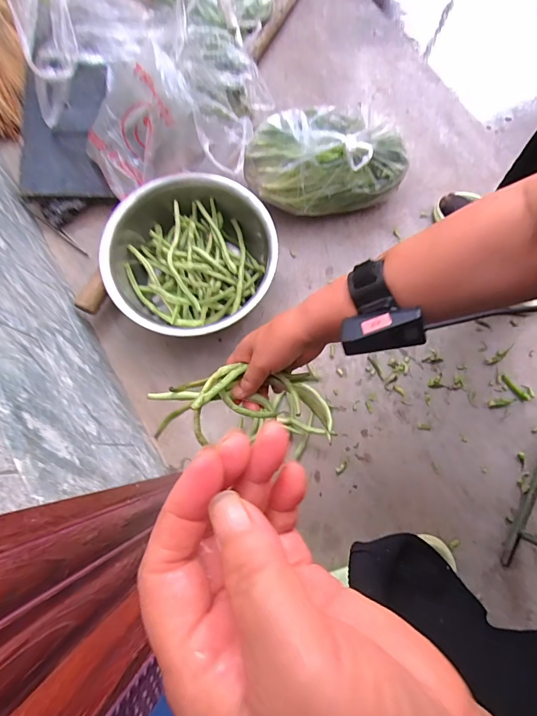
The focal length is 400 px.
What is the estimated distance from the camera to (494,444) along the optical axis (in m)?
0.63

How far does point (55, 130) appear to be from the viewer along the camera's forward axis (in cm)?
70.9

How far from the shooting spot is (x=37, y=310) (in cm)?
50.2

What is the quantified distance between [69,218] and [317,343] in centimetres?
54.9

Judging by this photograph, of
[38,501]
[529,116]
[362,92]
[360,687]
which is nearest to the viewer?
[360,687]

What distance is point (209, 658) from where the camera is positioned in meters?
0.12

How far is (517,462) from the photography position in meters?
0.63

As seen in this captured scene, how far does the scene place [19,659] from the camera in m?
0.20

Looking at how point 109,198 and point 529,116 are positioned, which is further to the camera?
point 529,116

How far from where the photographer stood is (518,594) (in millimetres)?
589

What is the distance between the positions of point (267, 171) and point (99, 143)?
27.8 centimetres

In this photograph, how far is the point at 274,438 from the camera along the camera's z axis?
16.5 cm

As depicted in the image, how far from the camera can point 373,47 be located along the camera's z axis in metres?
0.80

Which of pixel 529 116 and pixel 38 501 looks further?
pixel 529 116

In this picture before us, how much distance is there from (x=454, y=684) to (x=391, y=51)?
1.01 m

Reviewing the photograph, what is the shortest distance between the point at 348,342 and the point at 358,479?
1.153 ft

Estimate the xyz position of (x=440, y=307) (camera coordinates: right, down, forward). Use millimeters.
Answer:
(151, -45, 345)

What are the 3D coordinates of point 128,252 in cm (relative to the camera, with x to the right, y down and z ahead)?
(-23.5, -17.9, 67.4)

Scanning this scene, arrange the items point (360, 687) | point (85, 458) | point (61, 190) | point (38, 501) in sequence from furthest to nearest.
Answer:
point (61, 190)
point (85, 458)
point (38, 501)
point (360, 687)

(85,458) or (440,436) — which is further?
(440,436)

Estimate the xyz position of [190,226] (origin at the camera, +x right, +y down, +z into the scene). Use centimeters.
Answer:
(-12.6, -21.3, 64.2)

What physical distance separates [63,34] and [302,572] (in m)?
0.76

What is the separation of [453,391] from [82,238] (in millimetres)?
692
